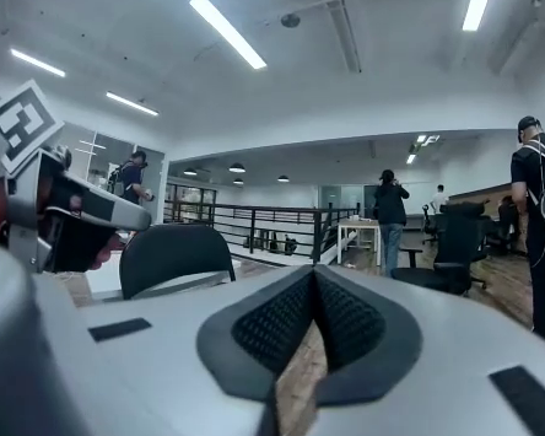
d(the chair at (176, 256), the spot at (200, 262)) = 109 mm
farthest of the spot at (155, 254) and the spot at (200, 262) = the spot at (200, 262)
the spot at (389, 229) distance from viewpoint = 2357 mm
